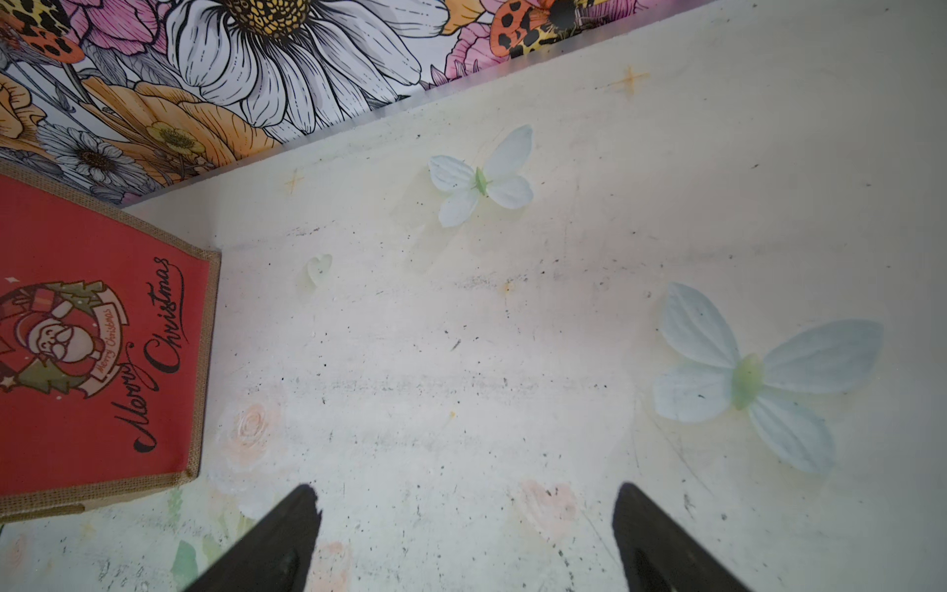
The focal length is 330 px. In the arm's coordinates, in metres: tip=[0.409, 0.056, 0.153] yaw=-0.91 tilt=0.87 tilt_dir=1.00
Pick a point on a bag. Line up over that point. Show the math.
Bag: at (77, 359)
Going straight down, the gripper lands at: (545, 462)
Offset right in the image ≈ -0.368 m
Offset up in the image ≈ 0.069 m
Image right, in the arm's axes = (cos(yaw), sin(yaw)) = (cos(-0.91), sin(-0.91)) = (0.614, -0.790)
Image up, in the arm's axes = (-sin(yaw), cos(yaw)) = (0.790, 0.614)
Move = offset right · image right + offset up · image up = -0.368 · (0.614, -0.790) + 0.069 · (0.790, 0.614) = (-0.171, 0.333) m
New position = tip + move = (0.409, 0.056) + (-0.171, 0.333) = (0.238, 0.389) m
Length of the move = √((-0.171)² + 0.333²) = 0.374 m
Already lined up (within 0.02 m)? 0.374 ≥ 0.02, so no
